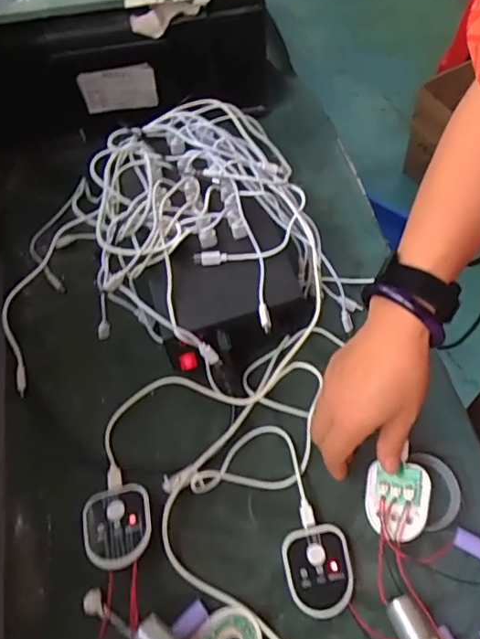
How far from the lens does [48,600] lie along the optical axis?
44.0 centimetres

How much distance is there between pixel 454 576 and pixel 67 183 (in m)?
0.571

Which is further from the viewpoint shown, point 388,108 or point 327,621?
point 388,108

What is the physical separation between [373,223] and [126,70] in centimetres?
32.1

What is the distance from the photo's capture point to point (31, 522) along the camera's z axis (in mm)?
465

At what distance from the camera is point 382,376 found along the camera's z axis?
0.396m

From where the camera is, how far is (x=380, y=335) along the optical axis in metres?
0.397

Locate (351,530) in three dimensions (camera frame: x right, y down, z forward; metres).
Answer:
(0.092, 0.170, 0.458)

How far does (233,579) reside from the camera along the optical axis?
17.44 inches

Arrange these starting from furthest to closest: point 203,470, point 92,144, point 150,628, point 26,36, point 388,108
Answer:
point 388,108
point 92,144
point 26,36
point 203,470
point 150,628

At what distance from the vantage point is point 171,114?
1.757 ft

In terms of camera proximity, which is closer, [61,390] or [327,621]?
[327,621]

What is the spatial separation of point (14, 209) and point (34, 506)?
14.14 inches

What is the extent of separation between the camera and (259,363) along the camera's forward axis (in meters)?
0.528

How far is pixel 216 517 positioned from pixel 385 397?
177 mm

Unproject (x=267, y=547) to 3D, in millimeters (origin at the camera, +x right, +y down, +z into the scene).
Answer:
(23, 179, 454)

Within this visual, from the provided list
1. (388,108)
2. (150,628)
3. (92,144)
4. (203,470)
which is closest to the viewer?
(150,628)

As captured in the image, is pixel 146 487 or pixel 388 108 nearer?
pixel 146 487

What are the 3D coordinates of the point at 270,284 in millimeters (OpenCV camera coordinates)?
(27, -32, 476)

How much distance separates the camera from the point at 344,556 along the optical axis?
0.439 meters

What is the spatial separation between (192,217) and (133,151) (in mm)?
99

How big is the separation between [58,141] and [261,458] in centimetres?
44.0

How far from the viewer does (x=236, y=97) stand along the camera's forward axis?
2.163ft
